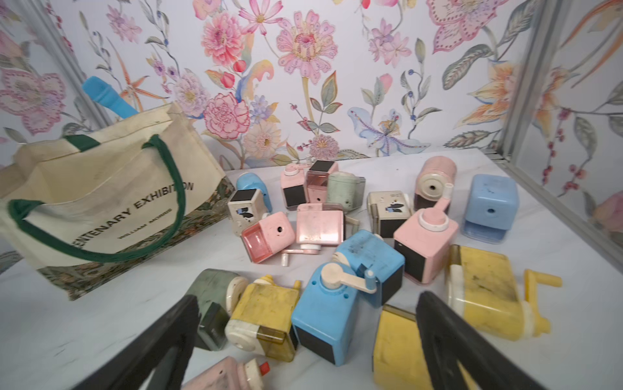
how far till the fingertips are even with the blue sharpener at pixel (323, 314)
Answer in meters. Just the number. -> 0.088
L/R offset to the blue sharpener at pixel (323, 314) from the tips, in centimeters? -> right: 1.9
